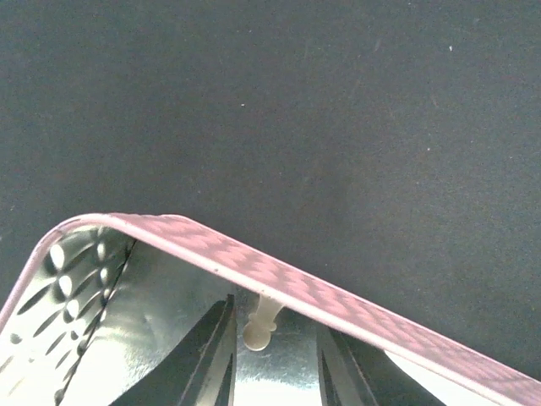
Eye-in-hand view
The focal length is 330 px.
camera to the spot at pixel (x=51, y=208) distance pls
Answer in centimetres. 11.6 cm
I want to know how far the spot at pixel (x=446, y=18) is from the camera. Answer in centimetres. 11.3 cm
How far is the spot at pixel (x=169, y=62) from me, looking through this camera, in centimetres? 11.7 cm
Report the point-to-point distance between the spot at pixel (x=119, y=57) and the spot at pixel (x=106, y=277). Answer in centimetres. 7.8 cm
Distance from the spot at pixel (x=169, y=62) to the spot at pixel (x=51, y=208), in centimetres? 6.7 cm
